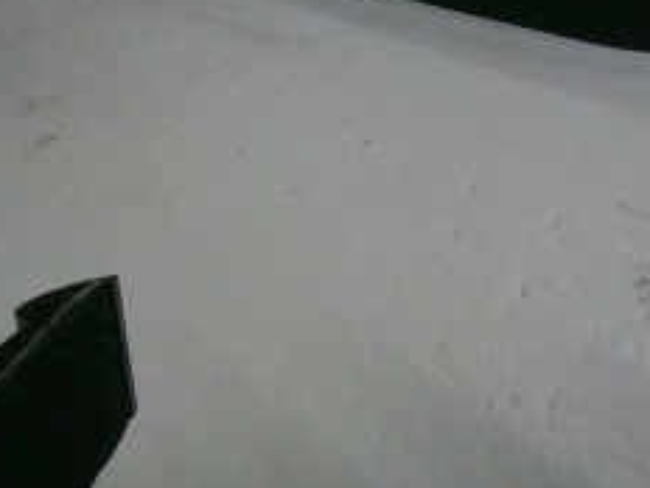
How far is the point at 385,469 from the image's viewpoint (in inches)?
5.10

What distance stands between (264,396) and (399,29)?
17.6cm

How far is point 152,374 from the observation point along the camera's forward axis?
6.18 inches

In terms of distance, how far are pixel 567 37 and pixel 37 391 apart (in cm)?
23.0

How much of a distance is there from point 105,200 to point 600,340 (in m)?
0.161

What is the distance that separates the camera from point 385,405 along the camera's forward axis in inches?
5.52

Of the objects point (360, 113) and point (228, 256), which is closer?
point (228, 256)

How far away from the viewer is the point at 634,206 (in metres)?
0.170

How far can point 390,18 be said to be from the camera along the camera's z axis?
26.8cm

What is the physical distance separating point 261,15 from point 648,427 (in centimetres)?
23.9

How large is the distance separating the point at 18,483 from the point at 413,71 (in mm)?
204

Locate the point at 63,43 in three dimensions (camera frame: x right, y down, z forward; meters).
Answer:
(-0.124, -0.095, 0.300)

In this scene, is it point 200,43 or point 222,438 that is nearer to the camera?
point 222,438

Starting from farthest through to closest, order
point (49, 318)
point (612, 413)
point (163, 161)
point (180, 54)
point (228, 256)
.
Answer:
point (180, 54), point (163, 161), point (228, 256), point (612, 413), point (49, 318)

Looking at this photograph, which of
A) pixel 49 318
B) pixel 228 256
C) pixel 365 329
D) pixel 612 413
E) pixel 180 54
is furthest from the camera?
pixel 180 54

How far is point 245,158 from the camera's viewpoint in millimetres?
215

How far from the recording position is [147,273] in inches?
7.21

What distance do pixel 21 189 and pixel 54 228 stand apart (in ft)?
0.099

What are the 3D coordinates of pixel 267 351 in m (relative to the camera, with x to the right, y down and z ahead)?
(-0.015, 0.028, 0.156)

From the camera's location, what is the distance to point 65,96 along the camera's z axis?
264 mm

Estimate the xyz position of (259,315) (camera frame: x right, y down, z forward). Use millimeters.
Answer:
(-18, 19, 165)

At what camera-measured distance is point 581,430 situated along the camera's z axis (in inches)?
5.04

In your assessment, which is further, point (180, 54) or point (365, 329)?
point (180, 54)
